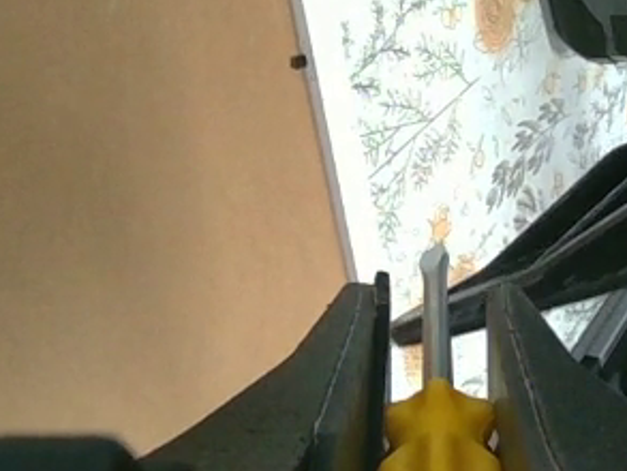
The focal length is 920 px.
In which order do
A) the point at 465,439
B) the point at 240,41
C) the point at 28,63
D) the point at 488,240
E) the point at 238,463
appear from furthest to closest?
1. the point at 488,240
2. the point at 240,41
3. the point at 28,63
4. the point at 465,439
5. the point at 238,463

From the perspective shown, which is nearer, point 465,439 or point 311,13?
point 465,439

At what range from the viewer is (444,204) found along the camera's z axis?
440 millimetres

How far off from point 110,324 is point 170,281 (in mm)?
23

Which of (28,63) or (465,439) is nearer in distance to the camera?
(465,439)

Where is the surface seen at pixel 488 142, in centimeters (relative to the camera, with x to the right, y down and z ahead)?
(9.1, -4.8, 46.9)

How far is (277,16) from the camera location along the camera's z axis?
307mm

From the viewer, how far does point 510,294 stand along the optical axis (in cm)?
13.2

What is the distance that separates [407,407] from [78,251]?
0.163 meters

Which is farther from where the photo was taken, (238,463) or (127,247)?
(127,247)

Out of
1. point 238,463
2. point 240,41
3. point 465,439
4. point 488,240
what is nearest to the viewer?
point 238,463

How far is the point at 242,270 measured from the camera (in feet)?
1.010

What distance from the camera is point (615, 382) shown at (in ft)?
2.040

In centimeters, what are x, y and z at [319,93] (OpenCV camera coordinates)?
(0.3, -5.0, 32.4)

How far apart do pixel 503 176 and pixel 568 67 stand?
0.098 m

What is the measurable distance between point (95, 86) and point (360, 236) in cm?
13.1

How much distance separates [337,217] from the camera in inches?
13.51

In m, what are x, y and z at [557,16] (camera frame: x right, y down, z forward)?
(0.138, -0.124, 0.502)

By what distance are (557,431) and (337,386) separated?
2.5 centimetres

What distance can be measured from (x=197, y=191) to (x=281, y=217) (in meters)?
0.040

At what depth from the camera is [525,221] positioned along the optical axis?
51.1 centimetres

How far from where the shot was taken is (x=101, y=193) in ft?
0.858

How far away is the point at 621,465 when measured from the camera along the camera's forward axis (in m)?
0.073
